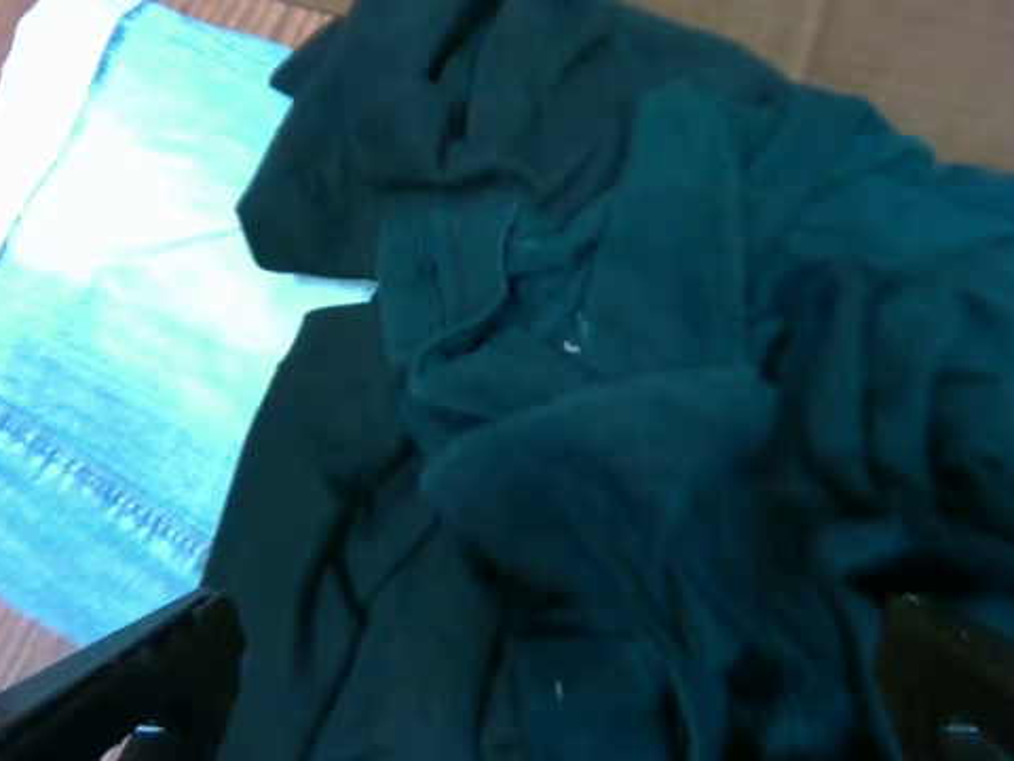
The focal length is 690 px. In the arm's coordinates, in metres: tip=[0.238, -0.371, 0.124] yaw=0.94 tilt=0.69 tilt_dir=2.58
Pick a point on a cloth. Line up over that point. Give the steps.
Cloth: pixel (72, 404)
Spot straight below the gripper: (579, 594)
Offset right in the image ≈ -0.182 m
Offset up in the image ≈ 0.061 m
Image right, in the arm's axes = (cos(yaw), sin(yaw)) = (cos(0.94), sin(0.94)) = (0.590, 0.808)
Image up, in the arm's axes = (-sin(yaw), cos(yaw)) = (-0.808, 0.590)
Move = offset right * image right + offset up * image up = -0.182 * (0.590, 0.808) + 0.061 * (-0.808, 0.590) = (-0.157, -0.111) m
Goal = tip + move = (0.238, -0.371) + (-0.157, -0.111) = (0.081, -0.482) m
Length of the move = sqrt((-0.157)^2 + (-0.111)^2) = 0.192 m
Lined up before the move (within 0.02 m)? 0.192 >= 0.02, so no
